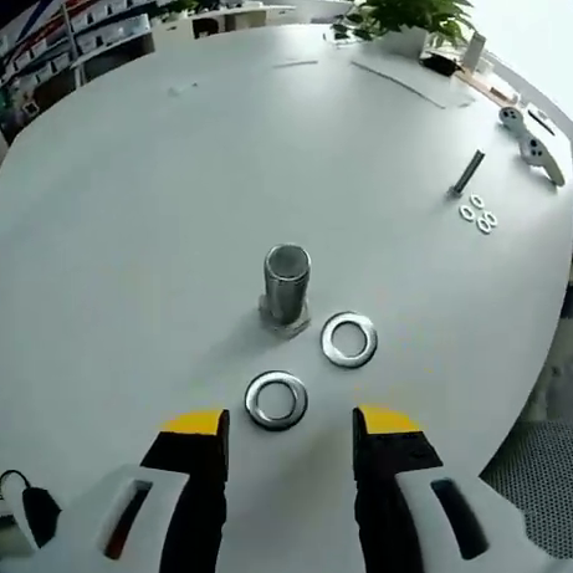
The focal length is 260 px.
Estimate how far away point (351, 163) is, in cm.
22.8
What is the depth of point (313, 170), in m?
0.221
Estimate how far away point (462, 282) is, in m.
0.180
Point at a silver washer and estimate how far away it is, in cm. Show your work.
Position in the image: (337, 358)
Edges: (349, 312), (349, 367)
Apparent size = 367 - 312 = 55 px
Real size ~ 3.5 cm
Depth = focal length * real size / apparent size = 260 * 3.5 / 55 = 16.5 cm
